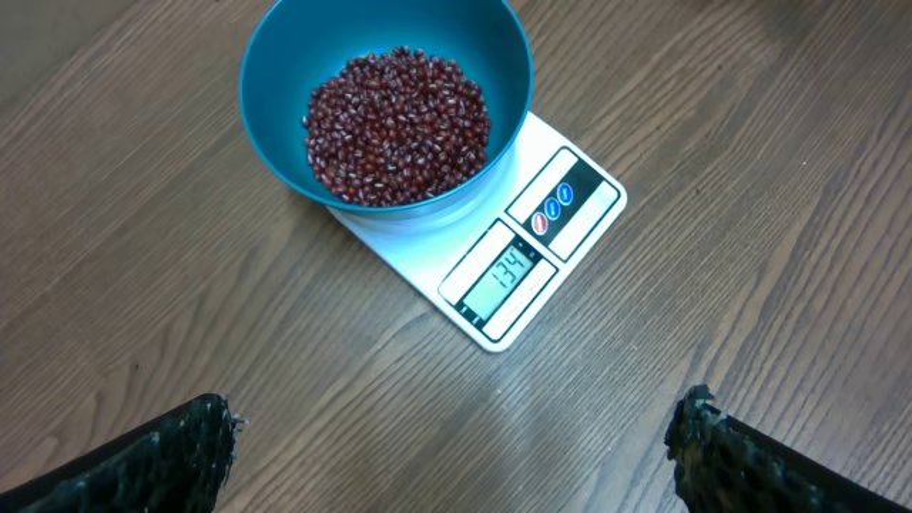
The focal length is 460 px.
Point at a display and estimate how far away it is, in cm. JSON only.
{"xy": [510, 268], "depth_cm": 31.5}
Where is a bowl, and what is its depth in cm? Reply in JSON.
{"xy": [311, 34], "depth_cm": 29.9}
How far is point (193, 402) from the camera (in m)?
0.085
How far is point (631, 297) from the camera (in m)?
0.325
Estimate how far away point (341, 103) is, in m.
0.310
